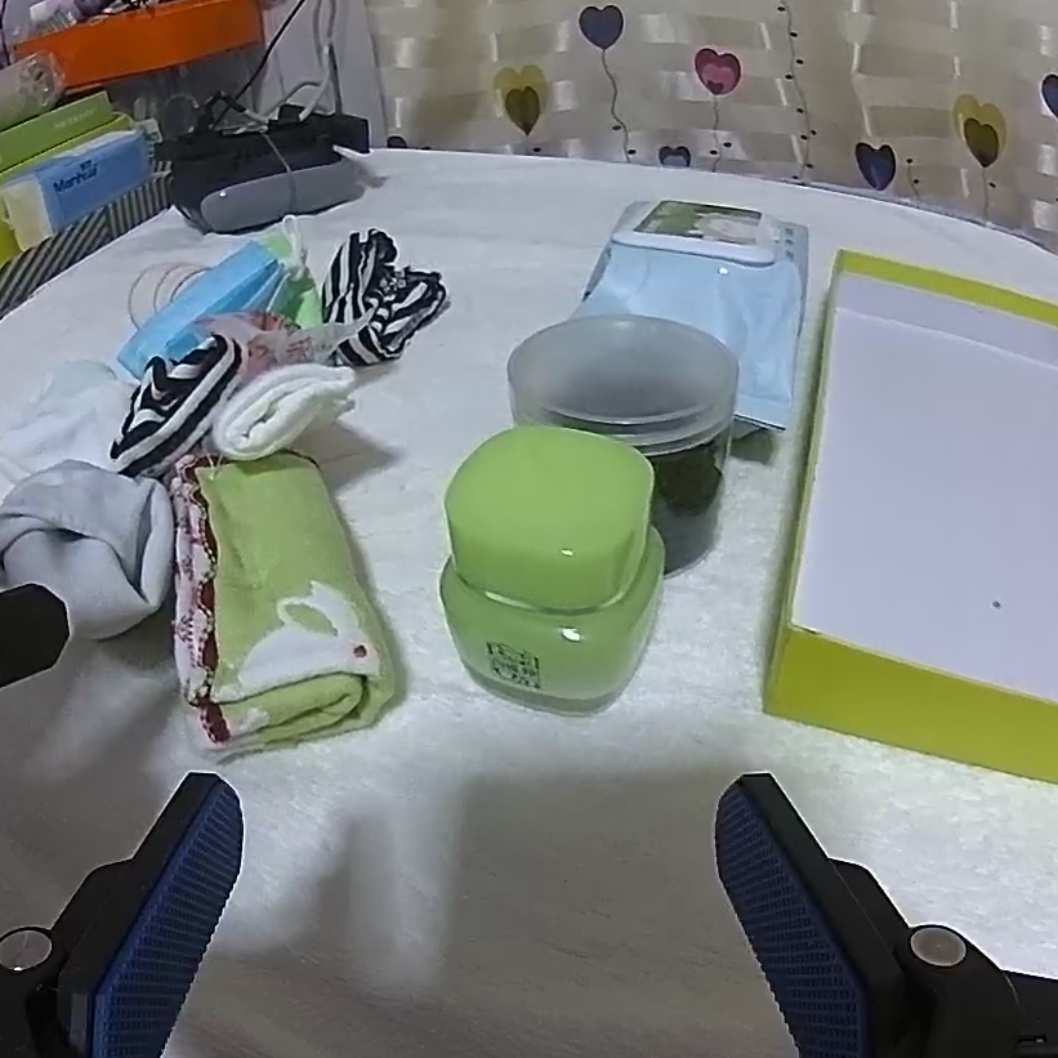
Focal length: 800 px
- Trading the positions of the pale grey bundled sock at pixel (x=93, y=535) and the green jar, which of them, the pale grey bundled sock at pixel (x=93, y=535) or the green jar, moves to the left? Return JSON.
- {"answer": "the green jar"}
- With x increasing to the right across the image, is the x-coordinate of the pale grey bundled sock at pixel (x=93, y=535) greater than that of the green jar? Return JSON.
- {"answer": "no"}
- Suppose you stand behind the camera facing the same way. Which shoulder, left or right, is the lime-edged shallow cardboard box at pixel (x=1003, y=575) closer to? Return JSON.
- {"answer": "right"}
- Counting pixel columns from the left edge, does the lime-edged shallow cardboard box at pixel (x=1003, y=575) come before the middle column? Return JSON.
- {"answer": "no"}
